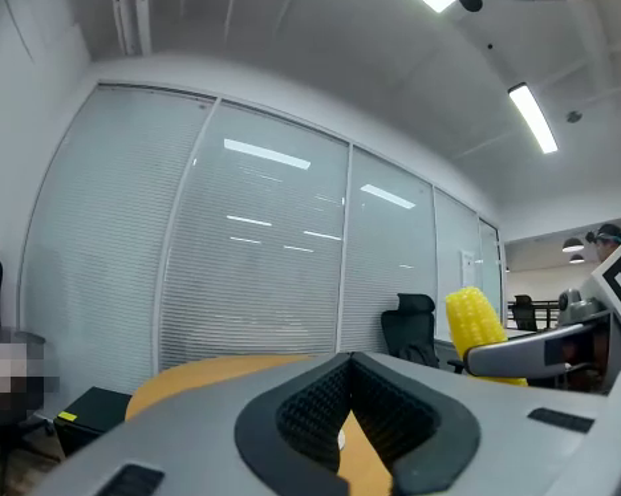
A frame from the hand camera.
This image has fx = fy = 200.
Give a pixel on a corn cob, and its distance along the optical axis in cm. (x=473, y=317), 14 centimeters
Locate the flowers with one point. I can't find the flowers in this picture.
